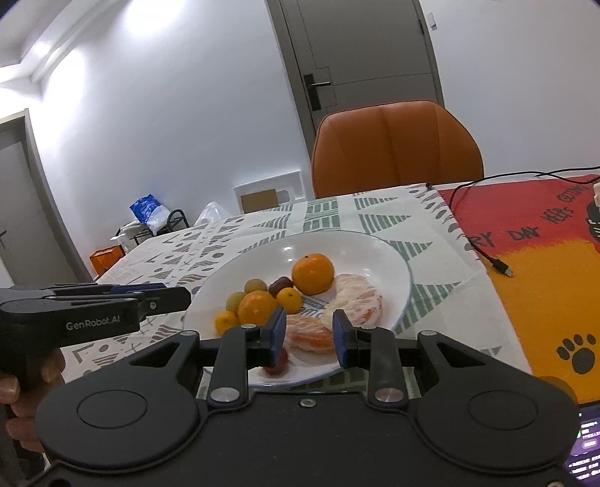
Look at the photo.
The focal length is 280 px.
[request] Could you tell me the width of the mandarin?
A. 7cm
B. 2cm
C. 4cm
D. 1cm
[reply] C.
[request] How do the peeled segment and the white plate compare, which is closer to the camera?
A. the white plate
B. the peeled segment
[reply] B.
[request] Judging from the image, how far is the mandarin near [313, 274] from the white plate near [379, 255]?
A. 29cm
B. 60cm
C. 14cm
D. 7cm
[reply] D.
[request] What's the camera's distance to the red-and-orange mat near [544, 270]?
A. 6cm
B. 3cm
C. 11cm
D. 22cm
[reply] D.
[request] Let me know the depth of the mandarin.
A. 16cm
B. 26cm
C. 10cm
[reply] B.
